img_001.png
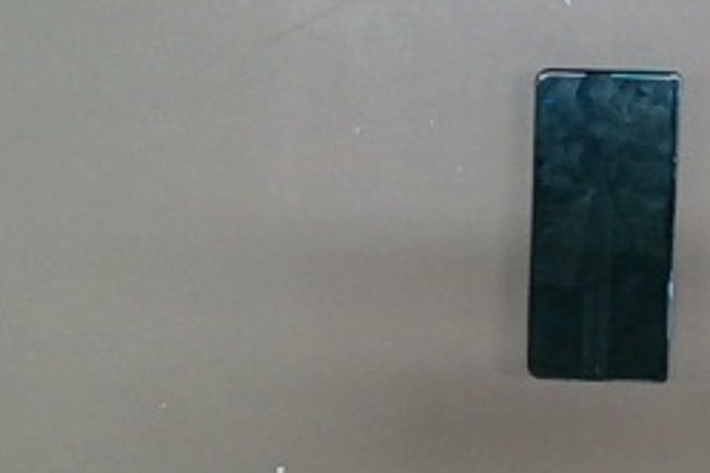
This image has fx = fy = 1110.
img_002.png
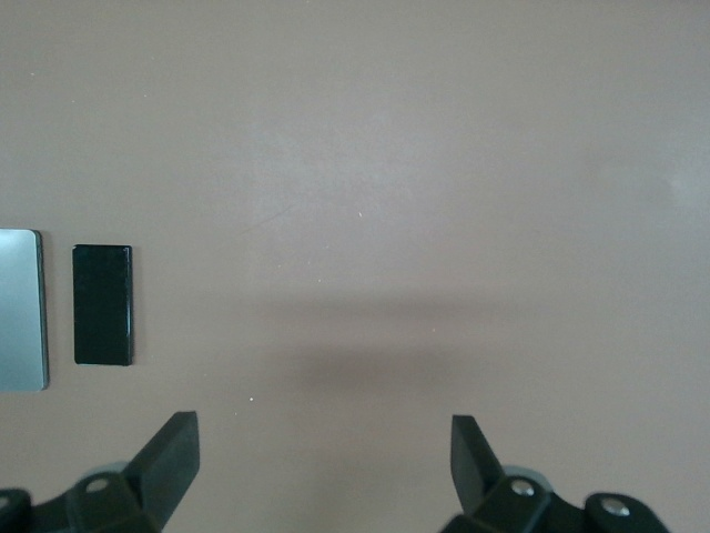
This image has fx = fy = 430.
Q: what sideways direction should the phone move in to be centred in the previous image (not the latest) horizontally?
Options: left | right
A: left
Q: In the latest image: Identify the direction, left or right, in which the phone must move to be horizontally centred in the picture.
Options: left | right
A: right
